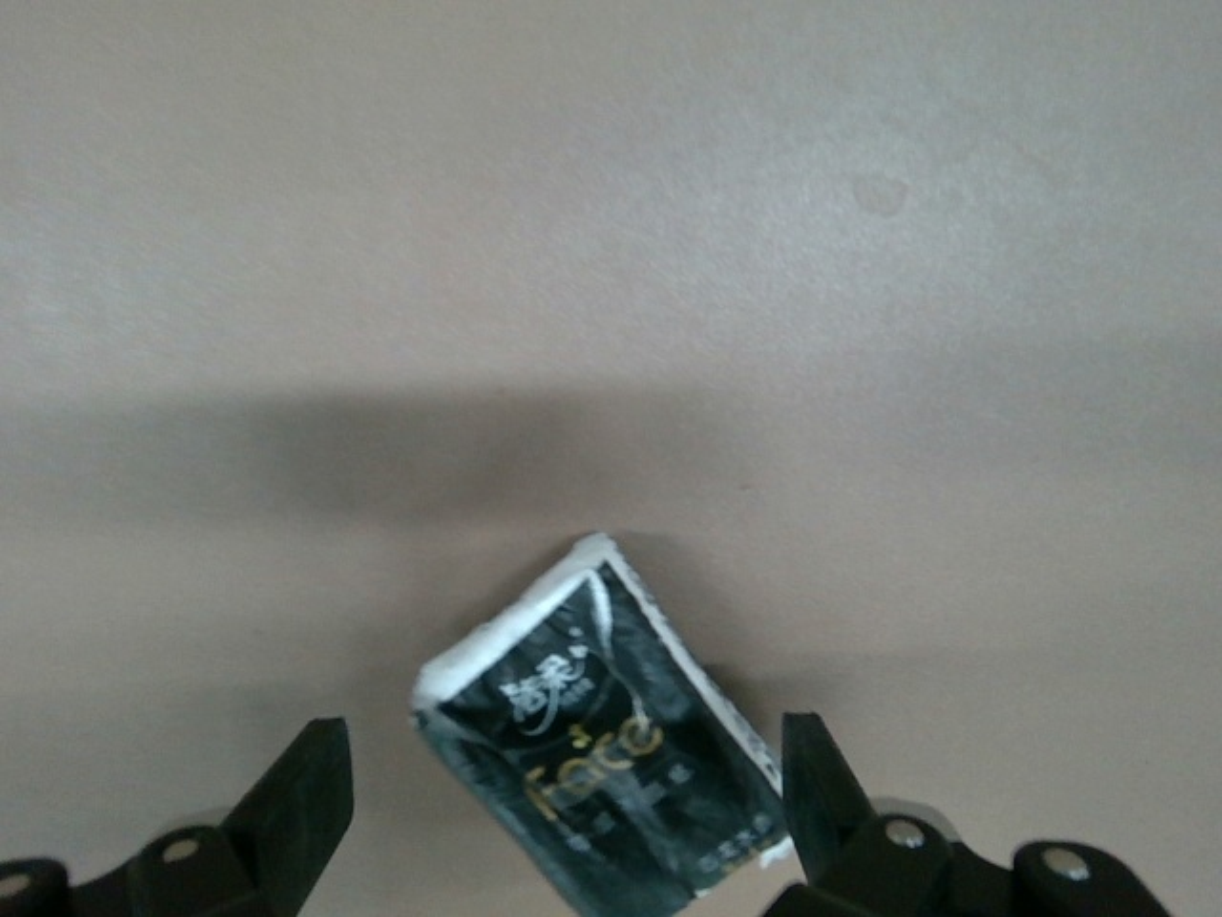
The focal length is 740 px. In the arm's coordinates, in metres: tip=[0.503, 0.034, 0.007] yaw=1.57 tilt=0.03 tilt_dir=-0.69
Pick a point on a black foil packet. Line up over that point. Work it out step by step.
Black foil packet: at (575, 715)
Spot straight below the gripper: (567, 730)
Error right in the picture ≈ 0.002 m
Error up in the picture ≈ 0.005 m
Picture right, in the arm's axes = (cos(yaw), sin(yaw)) = (cos(1.57), sin(1.57)) = (0.001, 1.000)
Picture up, in the arm's axes = (-sin(yaw), cos(yaw)) = (-1.000, 0.001)
Move = error right × picture right + error up × picture up = 0.002 × (0.001, 1.000) + 0.005 × (-1.000, 0.001) = (-0.005, 0.002) m
Target = tip + move = (0.503, 0.034) + (-0.005, 0.002) = (0.498, 0.036) m
Length of the move = √((-0.005)² + 0.002²) = 0.005 m
Already lined up (within 0.02 m)? 0.005 < 0.02, so yes
